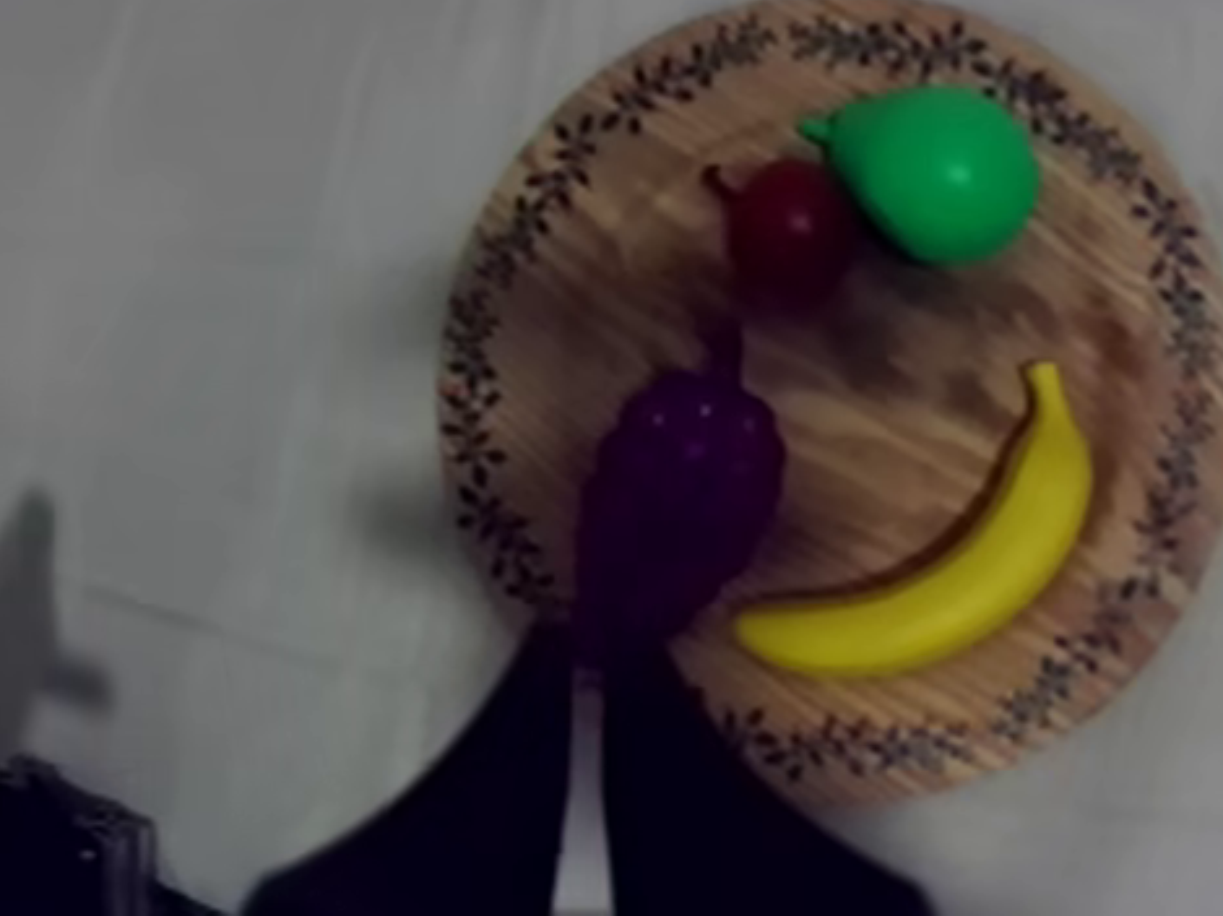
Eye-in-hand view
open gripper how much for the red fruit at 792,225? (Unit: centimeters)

4.7 cm

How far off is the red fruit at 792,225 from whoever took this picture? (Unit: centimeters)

33.5 cm

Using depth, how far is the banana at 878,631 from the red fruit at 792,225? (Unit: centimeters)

14.0 cm

